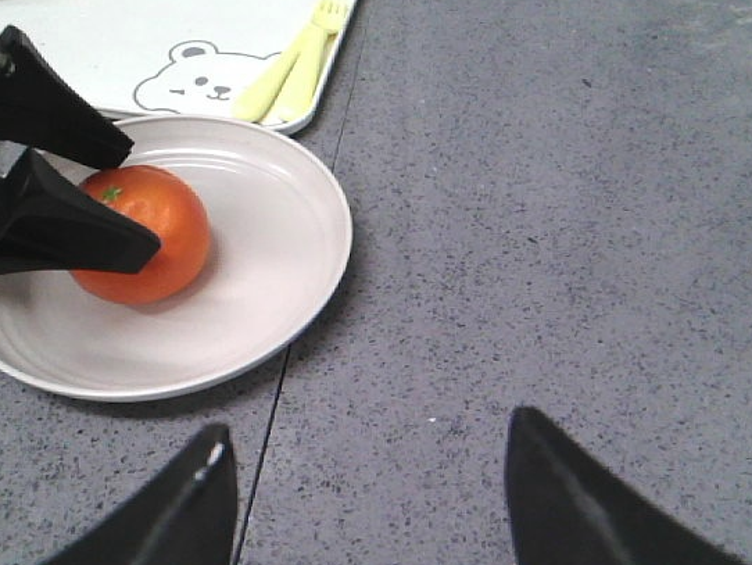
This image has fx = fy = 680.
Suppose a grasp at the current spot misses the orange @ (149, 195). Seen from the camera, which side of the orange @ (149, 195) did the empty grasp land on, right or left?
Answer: Right.
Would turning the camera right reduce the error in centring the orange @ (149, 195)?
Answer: No.
